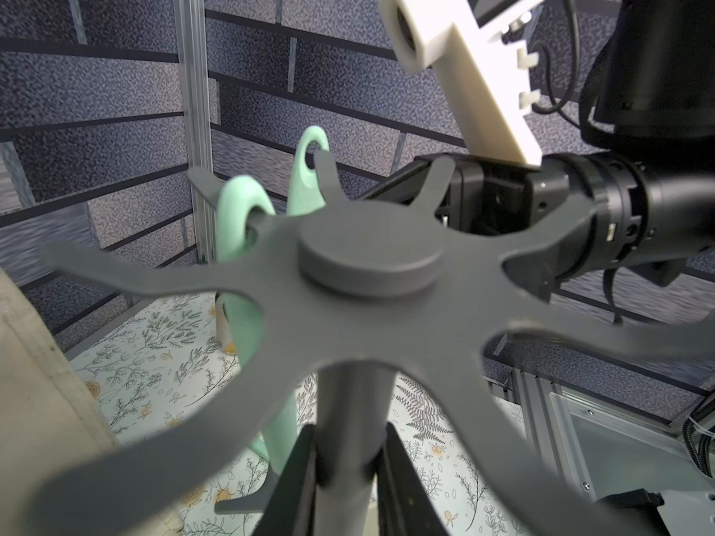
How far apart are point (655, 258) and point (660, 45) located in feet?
0.275

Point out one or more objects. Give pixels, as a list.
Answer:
- kitchen utensil rack [369,264]

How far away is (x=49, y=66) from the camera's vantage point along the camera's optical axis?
348mm

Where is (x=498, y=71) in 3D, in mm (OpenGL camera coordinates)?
(54, 71, -118)

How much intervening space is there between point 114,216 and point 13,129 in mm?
166

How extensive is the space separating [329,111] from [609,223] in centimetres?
46.0

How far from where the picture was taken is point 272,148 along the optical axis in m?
0.564

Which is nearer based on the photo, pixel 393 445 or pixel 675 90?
pixel 393 445

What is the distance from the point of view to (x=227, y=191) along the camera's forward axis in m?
0.077

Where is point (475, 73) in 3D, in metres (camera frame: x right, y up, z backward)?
(0.045, 0.071, -0.119)

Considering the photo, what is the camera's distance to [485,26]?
113mm

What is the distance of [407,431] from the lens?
18.59 inches

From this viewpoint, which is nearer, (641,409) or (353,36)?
(353,36)

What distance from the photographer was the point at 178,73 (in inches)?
20.32

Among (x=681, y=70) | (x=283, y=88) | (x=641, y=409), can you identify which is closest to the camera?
(x=681, y=70)

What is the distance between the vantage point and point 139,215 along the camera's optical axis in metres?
0.528

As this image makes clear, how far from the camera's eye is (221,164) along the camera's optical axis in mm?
614

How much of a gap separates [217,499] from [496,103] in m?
0.448
